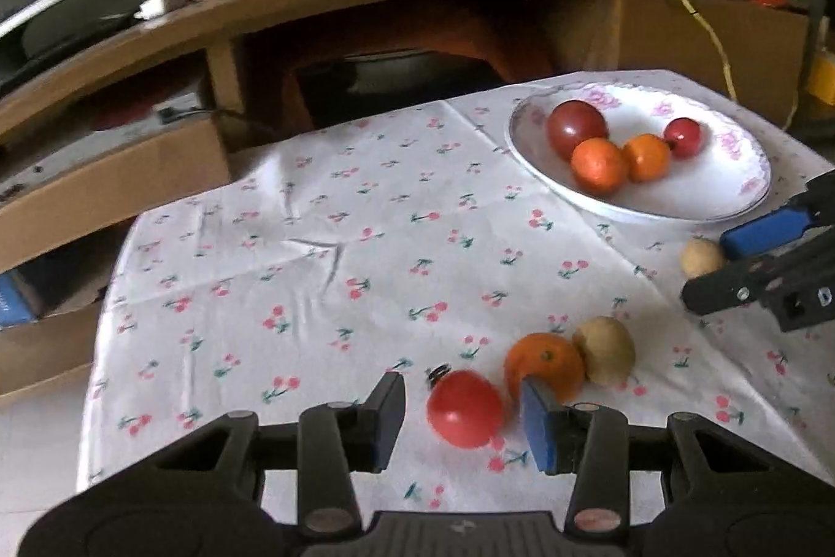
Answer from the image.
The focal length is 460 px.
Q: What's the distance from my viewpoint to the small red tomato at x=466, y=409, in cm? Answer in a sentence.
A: The depth of the small red tomato at x=466, y=409 is 15.7 centimetres.
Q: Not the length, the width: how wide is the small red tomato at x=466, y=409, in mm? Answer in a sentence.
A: The span of the small red tomato at x=466, y=409 from edge to edge is 28 millimetres.
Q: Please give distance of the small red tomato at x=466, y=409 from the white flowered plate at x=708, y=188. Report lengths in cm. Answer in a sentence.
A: The vector from the small red tomato at x=466, y=409 to the white flowered plate at x=708, y=188 has a length of 23.2 centimetres.
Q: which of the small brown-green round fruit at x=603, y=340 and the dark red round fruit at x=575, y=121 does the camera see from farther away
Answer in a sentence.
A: Given the small brown-green round fruit at x=603, y=340 and the dark red round fruit at x=575, y=121, the farther one from the lens is the dark red round fruit.
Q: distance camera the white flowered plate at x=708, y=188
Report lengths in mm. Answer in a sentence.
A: The white flowered plate at x=708, y=188 is at a depth of 277 millimetres.
